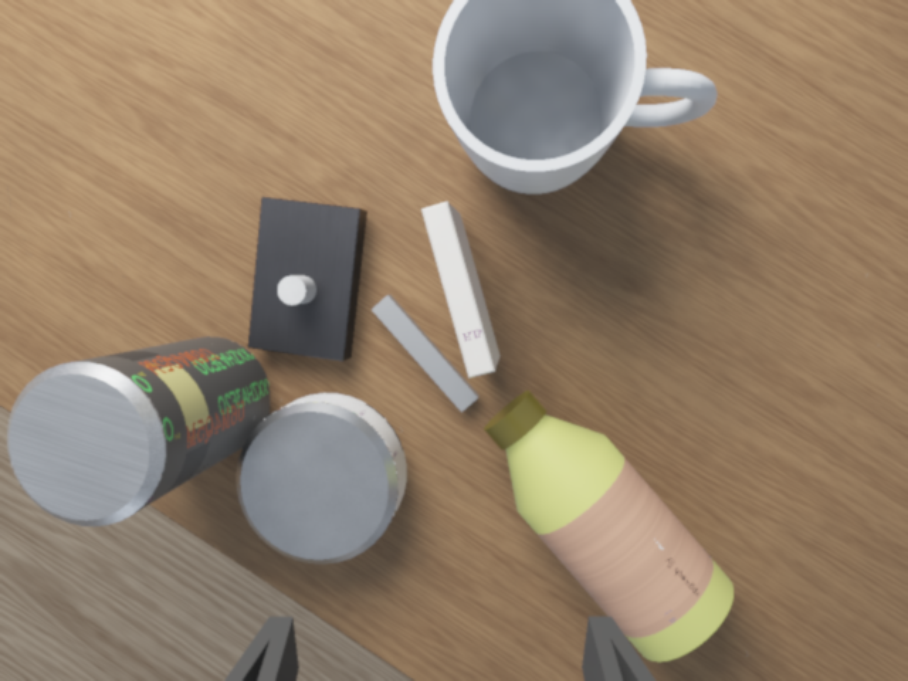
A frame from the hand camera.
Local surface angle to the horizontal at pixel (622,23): 88 degrees
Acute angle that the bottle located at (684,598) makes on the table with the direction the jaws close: 48 degrees
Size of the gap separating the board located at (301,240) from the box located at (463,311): 3.9 cm
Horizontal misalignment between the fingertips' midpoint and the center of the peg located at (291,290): 11.8 cm
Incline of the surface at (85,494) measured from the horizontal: 0 degrees
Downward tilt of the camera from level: 82 degrees
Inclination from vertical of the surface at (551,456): 57 degrees
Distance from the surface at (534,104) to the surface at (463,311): 12.2 cm
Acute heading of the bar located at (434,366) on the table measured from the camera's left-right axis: 48 degrees
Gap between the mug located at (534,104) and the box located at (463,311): 2.1 cm
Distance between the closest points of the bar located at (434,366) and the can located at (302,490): 3.5 cm
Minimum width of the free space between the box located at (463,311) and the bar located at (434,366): 1.2 cm
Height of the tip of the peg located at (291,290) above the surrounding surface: 1.8 cm
